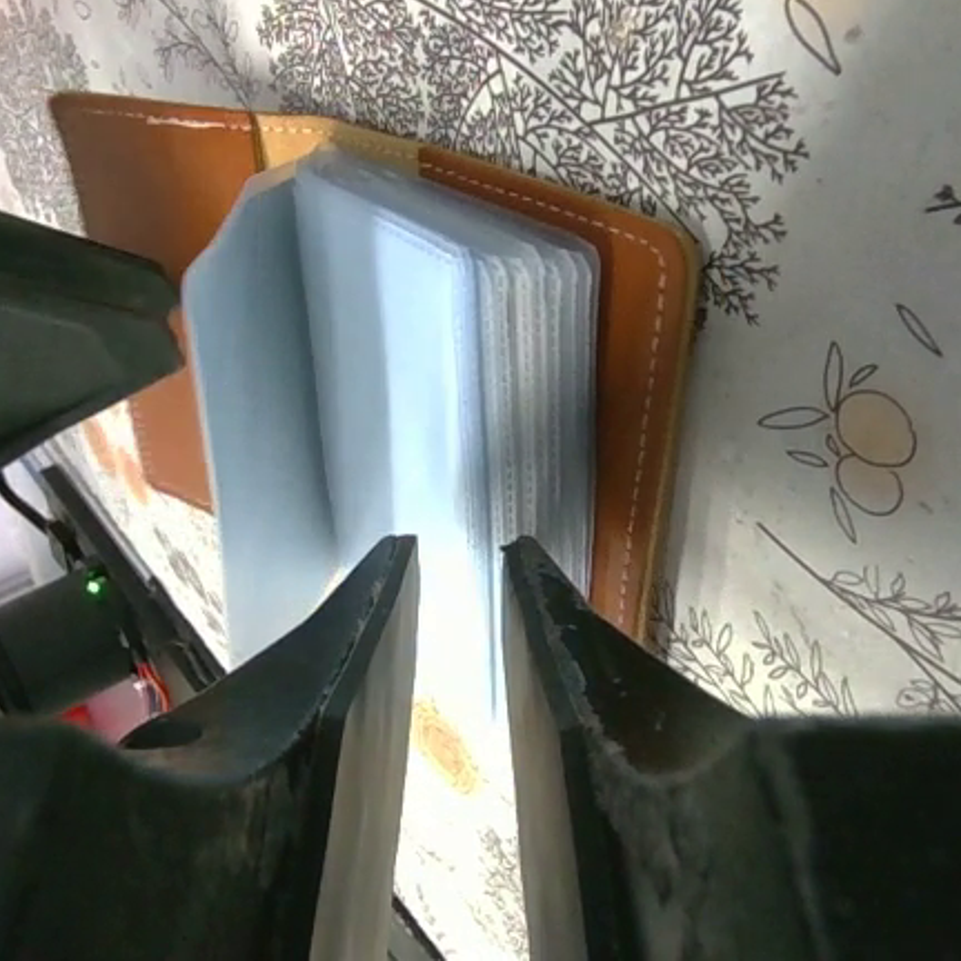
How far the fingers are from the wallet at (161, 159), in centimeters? About 12 cm.
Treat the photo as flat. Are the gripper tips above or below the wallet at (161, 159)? Below.
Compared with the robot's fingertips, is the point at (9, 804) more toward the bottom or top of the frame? Bottom.
